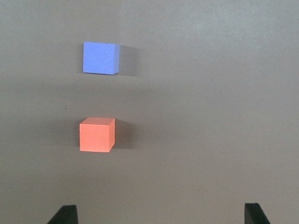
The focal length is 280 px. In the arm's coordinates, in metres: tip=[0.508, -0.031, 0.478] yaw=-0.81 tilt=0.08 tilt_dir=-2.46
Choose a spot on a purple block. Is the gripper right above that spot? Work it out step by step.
Purple block: at (102, 58)
Going straight down, the gripper lands at: (174, 91)
Offset right in the image: about -0.141 m
Offset up in the image: about 0.078 m
Image right, in the arm's axes = (cos(yaw), sin(yaw)) = (cos(-0.81), sin(-0.81)) = (0.689, -0.724)
Image up, in the arm's axes = (-sin(yaw), cos(yaw)) = (0.724, 0.689)
Move = offset right * image right + offset up * image up = -0.141 * (0.689, -0.724) + 0.078 * (0.724, 0.689) = (-0.041, 0.156) m
Goal = tip + move = (0.508, -0.031) + (-0.041, 0.156) = (0.467, 0.125) m
Distance to move = sqrt((-0.041)^2 + 0.156^2) = 0.161 m
Lined up (within 0.02 m)? 0.161 >= 0.02, so no
